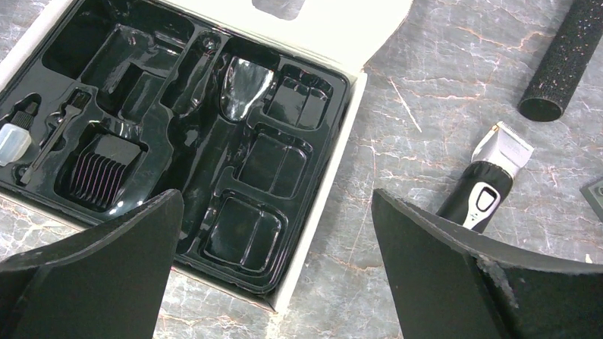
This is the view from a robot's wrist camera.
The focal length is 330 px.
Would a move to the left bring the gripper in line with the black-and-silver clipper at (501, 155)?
no

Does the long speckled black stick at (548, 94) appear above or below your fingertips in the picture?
above

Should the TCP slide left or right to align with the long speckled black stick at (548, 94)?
right

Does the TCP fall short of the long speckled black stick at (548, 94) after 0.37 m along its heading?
no

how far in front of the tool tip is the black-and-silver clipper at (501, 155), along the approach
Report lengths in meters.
about 0.110 m

